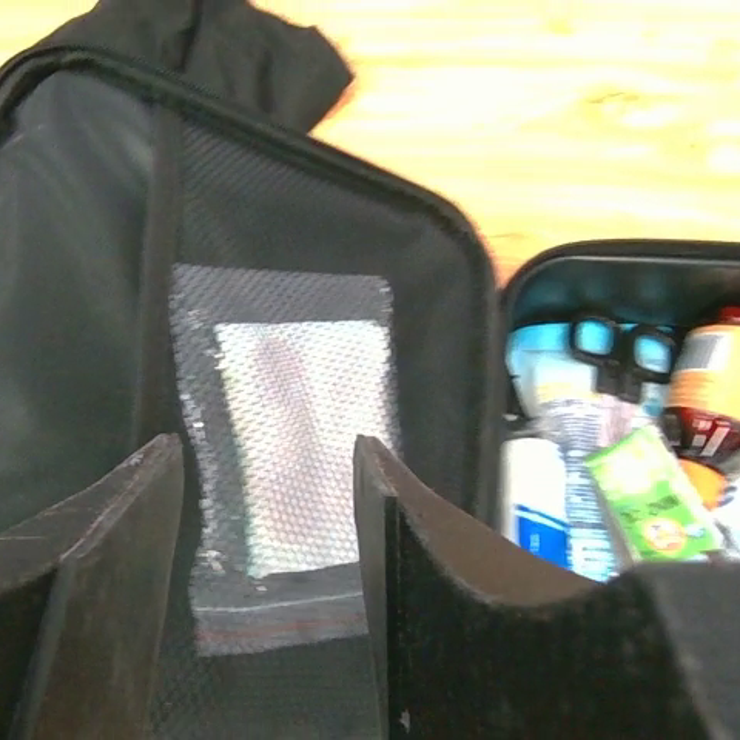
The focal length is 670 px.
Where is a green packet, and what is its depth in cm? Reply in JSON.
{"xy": [648, 509], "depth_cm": 30.0}
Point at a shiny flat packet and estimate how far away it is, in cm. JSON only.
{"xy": [302, 430], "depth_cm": 24.0}
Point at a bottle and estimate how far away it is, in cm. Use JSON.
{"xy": [725, 386], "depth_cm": 31.3}
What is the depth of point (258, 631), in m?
0.210
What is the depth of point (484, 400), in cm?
28.4
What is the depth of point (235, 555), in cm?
21.8
